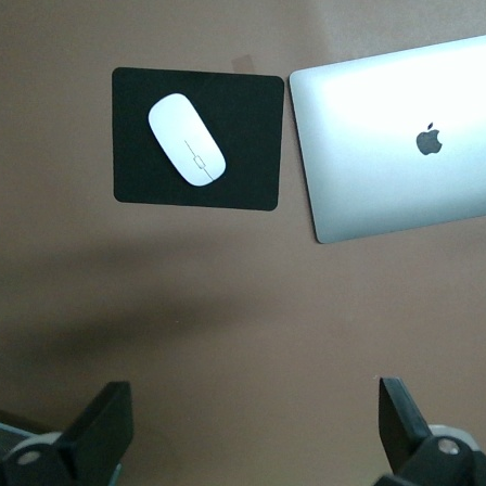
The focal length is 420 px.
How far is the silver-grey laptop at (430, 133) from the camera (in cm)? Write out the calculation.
True size ~ 20.8 cm
Edges: (416, 49), (446, 220)
Size in pixels = sqrt((446 - 416)**2 + (220 - 49)**2) = 174 px
Distance from the camera = focal length * true size / size in pixels = 420 * 20.8 / 174 = 50.2 cm
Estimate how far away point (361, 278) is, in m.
0.55
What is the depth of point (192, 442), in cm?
59.5
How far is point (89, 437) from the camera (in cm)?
11.8
